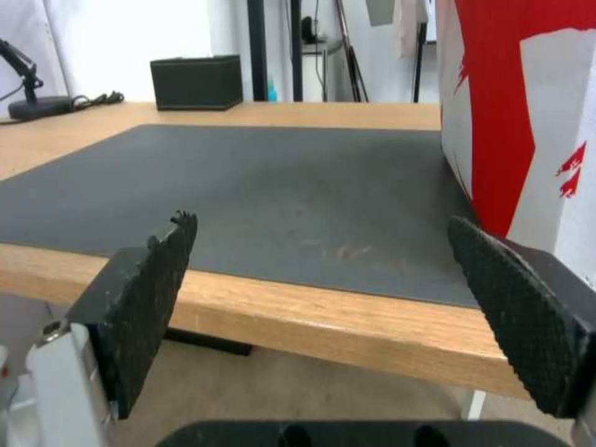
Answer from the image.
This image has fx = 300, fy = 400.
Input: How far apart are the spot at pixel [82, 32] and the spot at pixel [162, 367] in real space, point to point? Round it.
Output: Around 96 centimetres.
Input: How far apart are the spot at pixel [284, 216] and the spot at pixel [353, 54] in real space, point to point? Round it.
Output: Around 267 centimetres.
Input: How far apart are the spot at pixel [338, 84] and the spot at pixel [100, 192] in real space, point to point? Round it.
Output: Around 244 centimetres.
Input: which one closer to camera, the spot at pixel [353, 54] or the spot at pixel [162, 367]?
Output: Pretty sure it's the spot at pixel [162, 367].
